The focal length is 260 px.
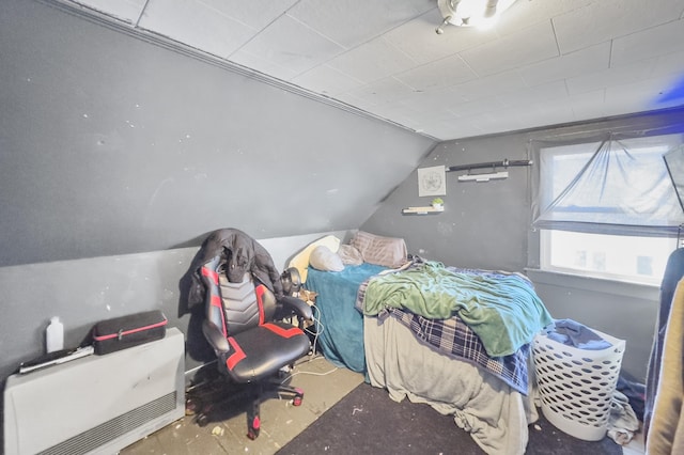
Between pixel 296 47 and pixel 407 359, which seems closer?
pixel 296 47

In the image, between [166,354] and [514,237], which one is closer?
[166,354]

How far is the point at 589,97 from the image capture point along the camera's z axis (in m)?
1.84

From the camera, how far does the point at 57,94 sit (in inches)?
44.1

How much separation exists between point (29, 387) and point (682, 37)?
137 inches

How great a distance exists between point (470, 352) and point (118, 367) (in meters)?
2.20

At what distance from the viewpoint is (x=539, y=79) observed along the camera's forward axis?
156 cm

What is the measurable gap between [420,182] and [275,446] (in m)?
3.00

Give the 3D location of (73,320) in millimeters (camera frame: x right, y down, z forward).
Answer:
(-1750, 609, 1720)

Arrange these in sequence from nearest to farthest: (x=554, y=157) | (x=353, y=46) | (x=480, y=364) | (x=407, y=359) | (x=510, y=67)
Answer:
1. (x=353, y=46)
2. (x=510, y=67)
3. (x=480, y=364)
4. (x=407, y=359)
5. (x=554, y=157)

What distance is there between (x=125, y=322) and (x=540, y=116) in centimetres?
355

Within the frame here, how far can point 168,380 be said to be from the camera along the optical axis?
70.4 inches

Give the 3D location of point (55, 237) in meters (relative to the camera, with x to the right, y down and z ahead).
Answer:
(-1.70, 0.06, 1.56)

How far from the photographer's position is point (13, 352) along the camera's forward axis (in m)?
1.54

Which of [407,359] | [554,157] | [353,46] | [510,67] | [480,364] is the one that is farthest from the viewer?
[554,157]

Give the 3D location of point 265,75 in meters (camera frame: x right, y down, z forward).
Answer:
(-0.43, -0.85, 1.48)

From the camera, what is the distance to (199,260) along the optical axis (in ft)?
6.53

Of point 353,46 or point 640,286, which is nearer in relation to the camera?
point 353,46

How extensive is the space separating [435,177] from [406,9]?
2491 mm

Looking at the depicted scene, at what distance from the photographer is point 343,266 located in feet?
9.92

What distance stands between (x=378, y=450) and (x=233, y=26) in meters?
2.34

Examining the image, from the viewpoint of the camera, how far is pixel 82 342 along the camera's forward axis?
69.2 inches

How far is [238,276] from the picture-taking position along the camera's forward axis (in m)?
2.04
